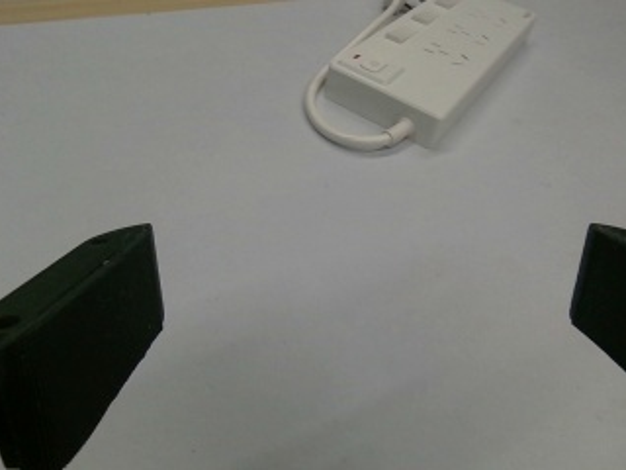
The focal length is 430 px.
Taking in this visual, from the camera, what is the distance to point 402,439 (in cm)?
16.0

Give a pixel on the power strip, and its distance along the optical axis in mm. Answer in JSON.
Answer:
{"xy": [427, 65], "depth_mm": 289}

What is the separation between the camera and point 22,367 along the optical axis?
2.29 inches

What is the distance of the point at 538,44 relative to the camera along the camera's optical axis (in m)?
0.382

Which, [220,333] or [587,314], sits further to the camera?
[220,333]

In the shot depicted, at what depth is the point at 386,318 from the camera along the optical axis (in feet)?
0.631

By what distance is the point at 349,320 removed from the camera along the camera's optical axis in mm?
191

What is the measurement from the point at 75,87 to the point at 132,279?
252 mm

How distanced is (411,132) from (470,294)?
0.116m

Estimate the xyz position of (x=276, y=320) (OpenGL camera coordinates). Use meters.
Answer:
(-0.016, -0.038, -0.189)

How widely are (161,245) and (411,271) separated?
0.123m

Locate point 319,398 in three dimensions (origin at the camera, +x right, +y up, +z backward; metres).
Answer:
(0.003, -0.065, -0.168)

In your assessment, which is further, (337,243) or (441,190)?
(441,190)

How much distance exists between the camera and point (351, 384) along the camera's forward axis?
172 millimetres

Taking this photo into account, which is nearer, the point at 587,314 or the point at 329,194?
the point at 587,314

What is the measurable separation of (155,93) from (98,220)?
4.33 inches

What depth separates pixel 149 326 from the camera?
88 mm

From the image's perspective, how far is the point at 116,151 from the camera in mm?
246
